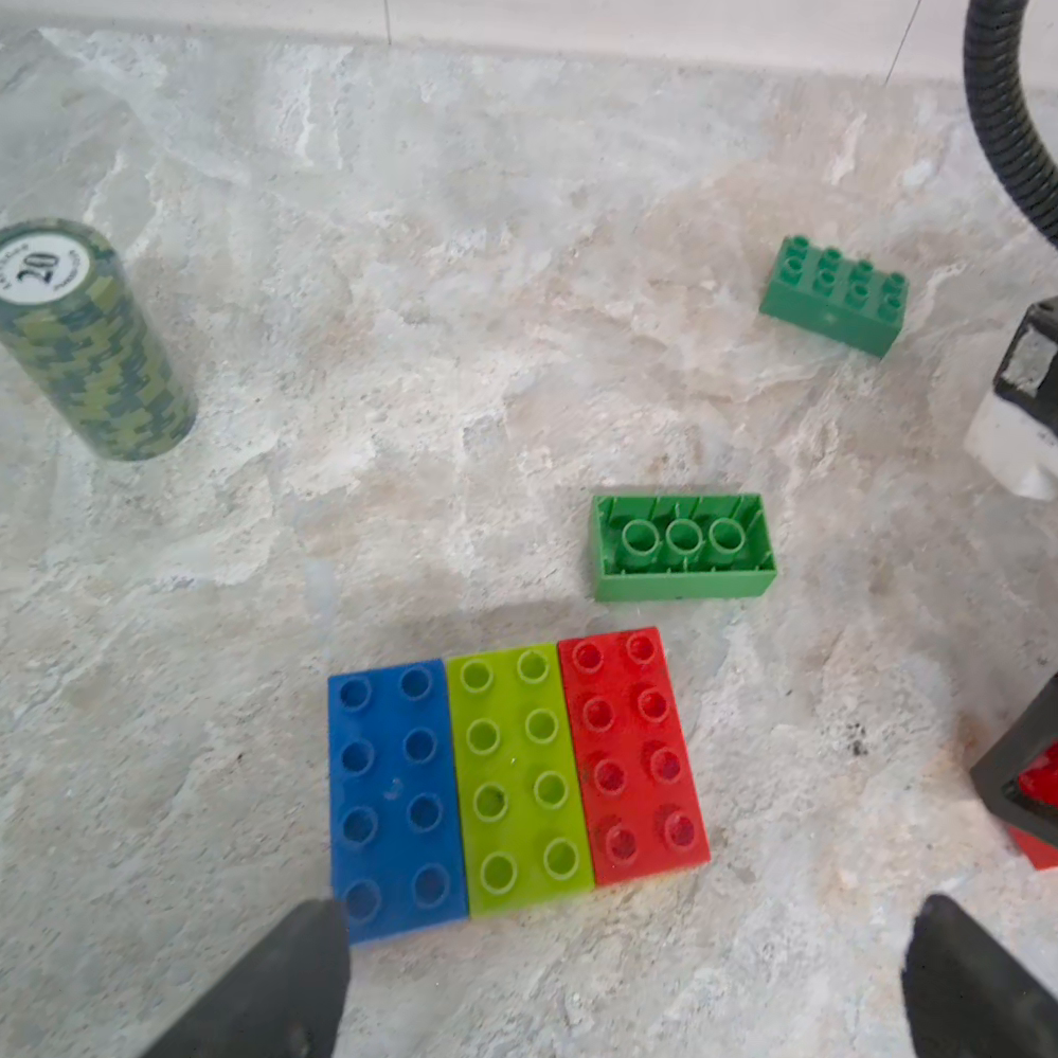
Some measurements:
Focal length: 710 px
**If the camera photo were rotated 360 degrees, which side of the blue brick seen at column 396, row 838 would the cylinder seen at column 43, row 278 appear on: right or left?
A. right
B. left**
B.

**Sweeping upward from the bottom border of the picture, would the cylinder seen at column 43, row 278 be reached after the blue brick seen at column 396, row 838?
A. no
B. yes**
B.

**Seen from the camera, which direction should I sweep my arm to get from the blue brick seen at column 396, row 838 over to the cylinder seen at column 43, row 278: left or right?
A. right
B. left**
B.

